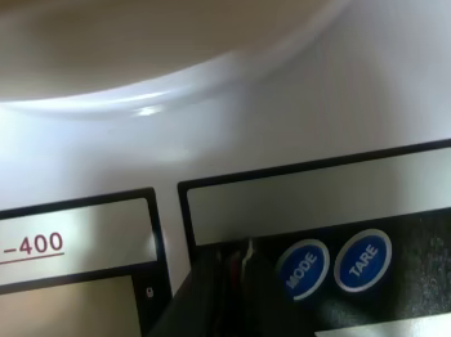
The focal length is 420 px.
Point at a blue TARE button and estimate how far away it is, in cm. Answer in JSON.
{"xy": [365, 256], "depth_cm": 9.4}
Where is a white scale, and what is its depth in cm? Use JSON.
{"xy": [330, 153], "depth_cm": 9.4}
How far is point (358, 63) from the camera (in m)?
0.096
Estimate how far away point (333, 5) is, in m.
0.098
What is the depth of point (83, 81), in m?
0.096
